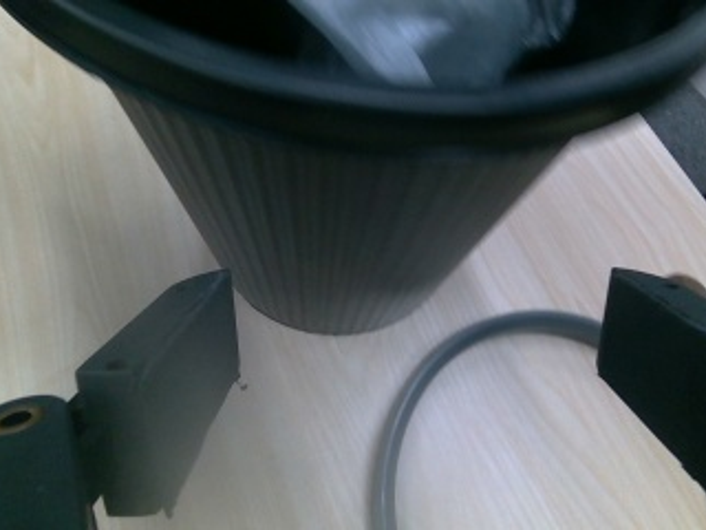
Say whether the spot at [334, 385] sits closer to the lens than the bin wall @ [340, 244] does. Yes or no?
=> No
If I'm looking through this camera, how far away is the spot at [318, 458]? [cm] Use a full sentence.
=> The distance between the lens and the spot at [318, 458] is 31.9 centimeters.
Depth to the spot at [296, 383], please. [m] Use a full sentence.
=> Relative to the camera, the spot at [296, 383] sits at a depth of 0.337 meters.
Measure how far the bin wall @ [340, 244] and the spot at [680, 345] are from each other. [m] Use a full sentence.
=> The segment joining the bin wall @ [340, 244] and the spot at [680, 345] has a length of 0.122 meters.
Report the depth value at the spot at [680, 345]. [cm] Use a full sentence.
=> Seen from the camera, the spot at [680, 345] lies at a depth of 7.4 centimeters.
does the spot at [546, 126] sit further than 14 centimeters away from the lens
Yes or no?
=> No
